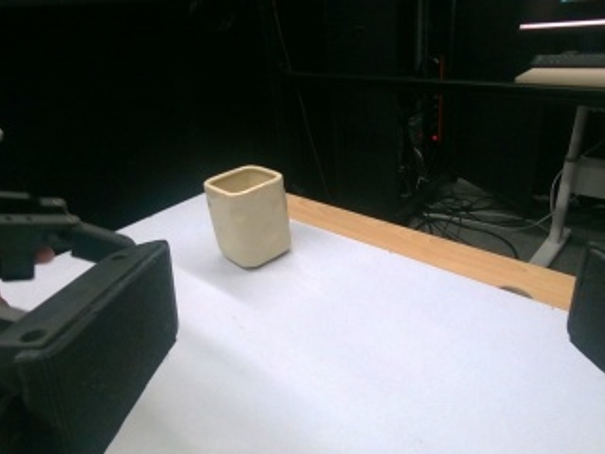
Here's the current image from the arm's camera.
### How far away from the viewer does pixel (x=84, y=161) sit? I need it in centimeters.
I'd estimate 117.9 centimeters.

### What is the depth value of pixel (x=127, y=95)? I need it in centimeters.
Pixel (x=127, y=95) sits about 123.0 centimeters away.

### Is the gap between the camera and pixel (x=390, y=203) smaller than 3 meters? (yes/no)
yes

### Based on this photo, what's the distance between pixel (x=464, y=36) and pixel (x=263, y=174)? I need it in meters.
I get 1.789 meters.

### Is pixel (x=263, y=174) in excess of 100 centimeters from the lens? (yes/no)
no

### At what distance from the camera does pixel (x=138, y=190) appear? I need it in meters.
Roughly 1.321 meters from the viewpoint.

